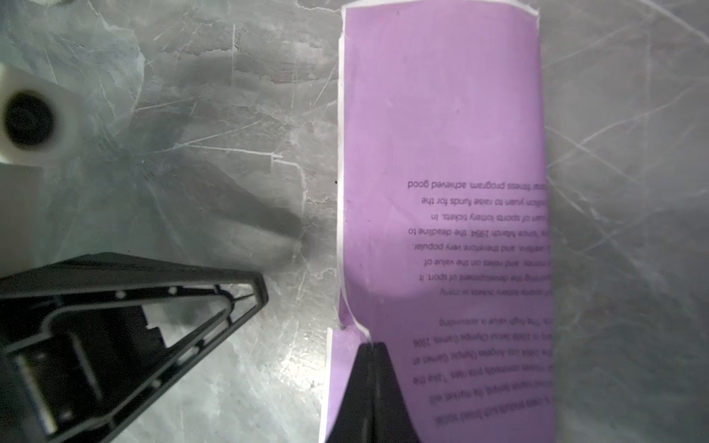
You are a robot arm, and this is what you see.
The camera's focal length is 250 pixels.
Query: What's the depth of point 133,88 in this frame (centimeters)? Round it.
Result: 22 cm
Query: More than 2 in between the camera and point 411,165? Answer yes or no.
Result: yes
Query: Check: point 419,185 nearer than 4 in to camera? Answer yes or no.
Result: no
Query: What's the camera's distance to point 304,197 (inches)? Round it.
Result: 6 in
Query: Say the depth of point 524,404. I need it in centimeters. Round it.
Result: 12 cm
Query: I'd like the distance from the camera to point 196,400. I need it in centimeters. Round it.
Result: 16 cm
